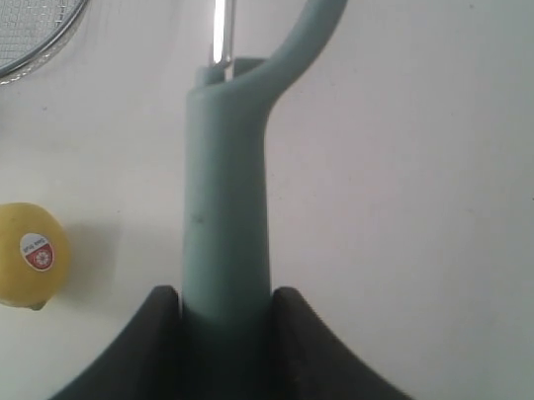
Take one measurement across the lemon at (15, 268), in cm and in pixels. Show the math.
Actual span ≈ 6.1 cm
Edge pixels: (10, 305), (25, 202)
Apparent span = sqrt((25 - 10)^2 + (305 - 202)^2) = 104 px
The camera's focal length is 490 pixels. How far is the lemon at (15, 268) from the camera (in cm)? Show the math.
Depth = focal length * actual span / apparent span = 490 * 6.1 / 104 = 28.7 cm
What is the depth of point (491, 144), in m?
0.330
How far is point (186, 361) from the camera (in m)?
0.107
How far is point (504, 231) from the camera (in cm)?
31.5
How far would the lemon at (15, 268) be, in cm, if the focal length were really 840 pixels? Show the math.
Depth = focal length * actual span / apparent span = 840 * 6.1 / 104 = 49.3 cm
